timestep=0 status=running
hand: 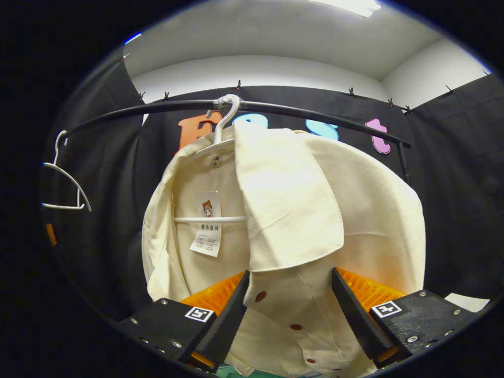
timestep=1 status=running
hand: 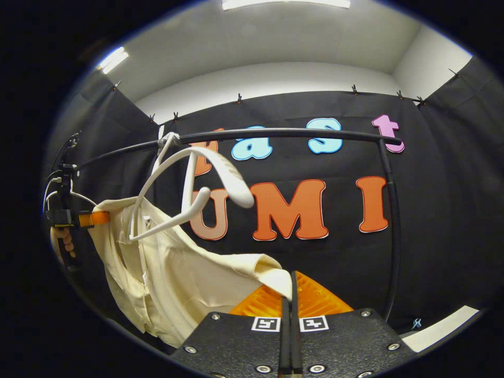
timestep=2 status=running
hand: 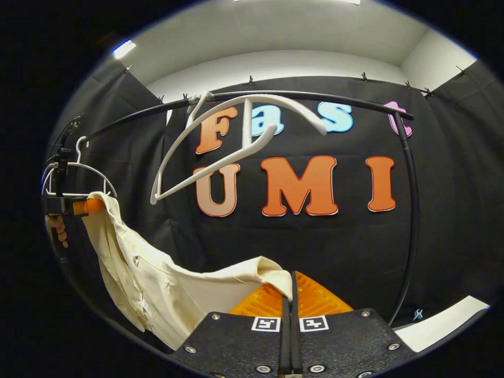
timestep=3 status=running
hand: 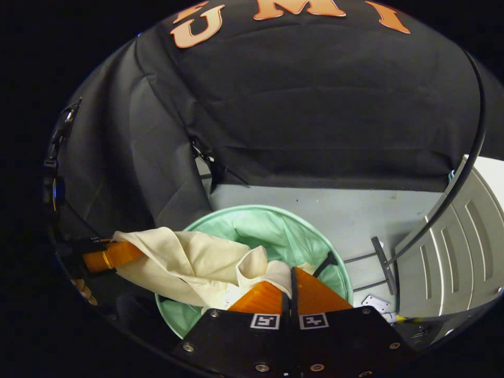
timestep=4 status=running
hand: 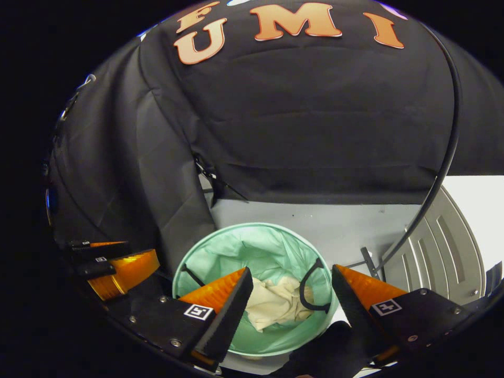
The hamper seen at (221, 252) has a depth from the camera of 46 centimetres.
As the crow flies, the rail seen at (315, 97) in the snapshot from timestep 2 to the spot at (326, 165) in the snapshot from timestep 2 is 59 centimetres.
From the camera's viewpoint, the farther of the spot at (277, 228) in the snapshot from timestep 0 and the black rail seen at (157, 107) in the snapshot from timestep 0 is the black rail seen at (157, 107) in the snapshot from timestep 0.
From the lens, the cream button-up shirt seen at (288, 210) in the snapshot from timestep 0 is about 11 centimetres away.
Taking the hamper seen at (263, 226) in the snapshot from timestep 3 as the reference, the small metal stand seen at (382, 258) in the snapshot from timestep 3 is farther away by 16 centimetres.
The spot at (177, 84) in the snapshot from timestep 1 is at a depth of 166 centimetres.
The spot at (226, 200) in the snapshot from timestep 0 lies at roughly 21 centimetres from the camera.
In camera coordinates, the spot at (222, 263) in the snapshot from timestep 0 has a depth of 20 centimetres.
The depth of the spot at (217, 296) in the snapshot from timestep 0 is 9 centimetres.
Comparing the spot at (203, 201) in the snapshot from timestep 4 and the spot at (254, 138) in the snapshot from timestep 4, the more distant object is the spot at (203, 201) in the snapshot from timestep 4.
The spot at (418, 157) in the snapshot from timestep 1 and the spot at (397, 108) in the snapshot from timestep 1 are 46 centimetres apart.
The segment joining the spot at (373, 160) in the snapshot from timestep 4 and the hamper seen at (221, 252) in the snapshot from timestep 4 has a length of 91 centimetres.
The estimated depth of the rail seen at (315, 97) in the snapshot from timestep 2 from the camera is 26 centimetres.
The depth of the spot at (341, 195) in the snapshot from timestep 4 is 96 centimetres.
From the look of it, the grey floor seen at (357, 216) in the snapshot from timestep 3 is 71 centimetres from the camera.
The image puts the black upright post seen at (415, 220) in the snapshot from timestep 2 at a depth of 20 centimetres.
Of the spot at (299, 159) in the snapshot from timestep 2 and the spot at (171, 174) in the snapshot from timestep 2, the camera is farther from the spot at (171, 174) in the snapshot from timestep 2.
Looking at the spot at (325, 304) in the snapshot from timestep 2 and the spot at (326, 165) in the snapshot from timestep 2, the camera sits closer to the spot at (325, 304) in the snapshot from timestep 2.
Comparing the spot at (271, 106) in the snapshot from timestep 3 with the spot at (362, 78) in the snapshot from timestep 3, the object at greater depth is the spot at (271, 106) in the snapshot from timestep 3.
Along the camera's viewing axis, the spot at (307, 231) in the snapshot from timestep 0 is 10 centimetres out.
